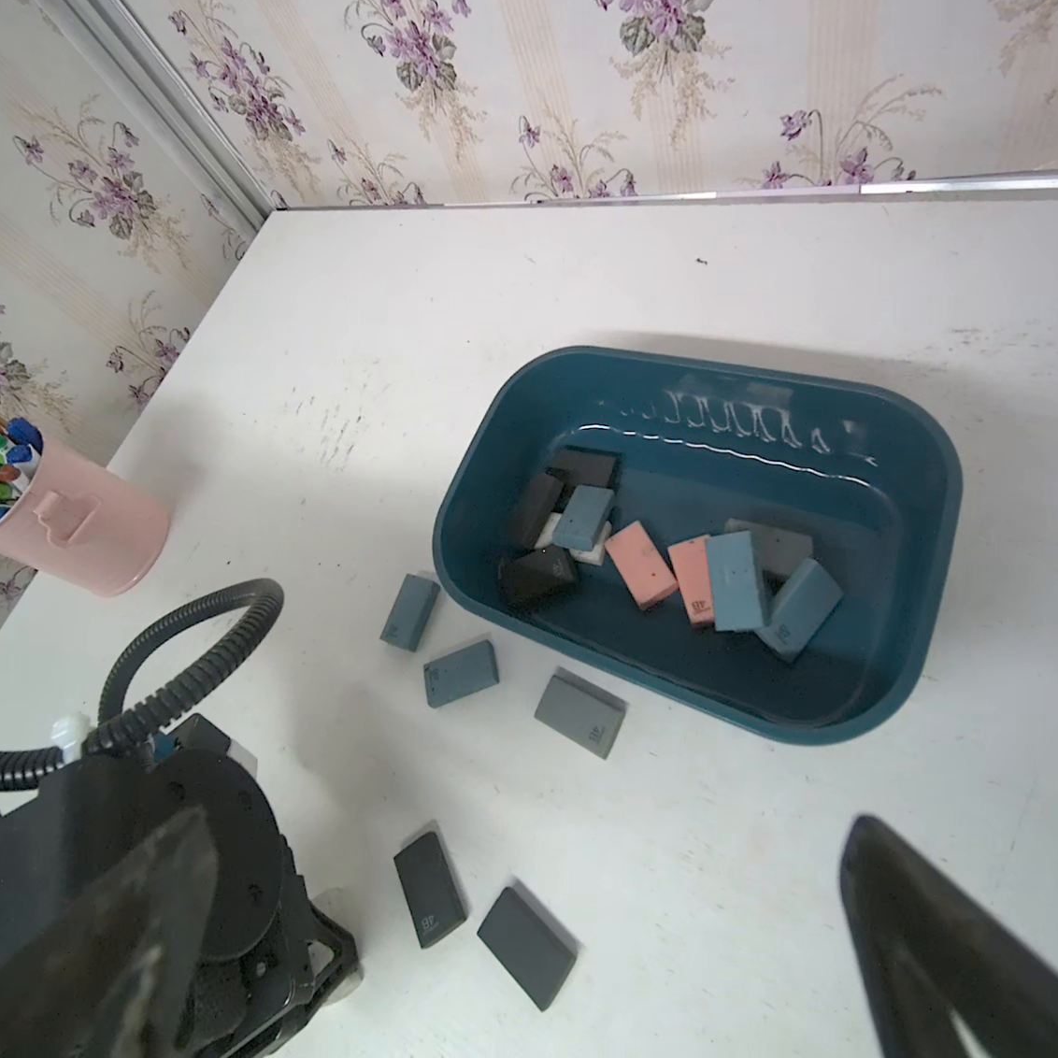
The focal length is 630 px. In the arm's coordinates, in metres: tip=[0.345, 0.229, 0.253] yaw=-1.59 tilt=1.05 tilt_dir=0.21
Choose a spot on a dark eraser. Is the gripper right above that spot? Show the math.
Dark eraser: pixel (522, 943)
Where the gripper would land: (712, 890)
Offset right in the picture ≈ -0.091 m
Offset up in the picture ≈ -0.022 m
Picture right, in the arm's axes = (cos(yaw), sin(yaw)) = (cos(-1.59), sin(-1.59)) = (-0.019, -1.000)
Picture up, in the arm's axes = (-sin(yaw), cos(yaw)) = (1.000, -0.019)
Move = offset right · picture right + offset up · picture up = -0.091 · (-0.019, -1.000) + (-0.022) · (1.000, -0.019) = (-0.020, 0.091) m
New position = tip + move = (0.345, 0.229) + (-0.020, 0.091) = (0.325, 0.320) m
Length of the move = √((-0.020)² + 0.091²) = 0.093 m
Lined up (within 0.02 m)? 0.093 ≥ 0.02, so no
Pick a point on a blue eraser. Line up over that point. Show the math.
Blue eraser: pixel (741, 593)
Where the gripper would land: (712, 890)
Offset right in the picture ≈ 0.036 m
Offset up in the picture ≈ 0.117 m
Picture right, in the arm's axes = (cos(yaw), sin(yaw)) = (cos(-1.59), sin(-1.59)) = (-0.019, -1.000)
Picture up, in the arm's axes = (-sin(yaw), cos(yaw)) = (1.000, -0.019)
Move = offset right · picture right + offset up · picture up = 0.036 · (-0.019, -1.000) + 0.117 · (1.000, -0.019) = (0.116, -0.038) m
New position = tip + move = (0.345, 0.229) + (0.116, -0.038) = (0.461, 0.191) m
Length of the move = √(0.116² + (-0.038)²) = 0.122 m
Lined up before moving (within 0.02 m)? 0.122 ≥ 0.02, so no
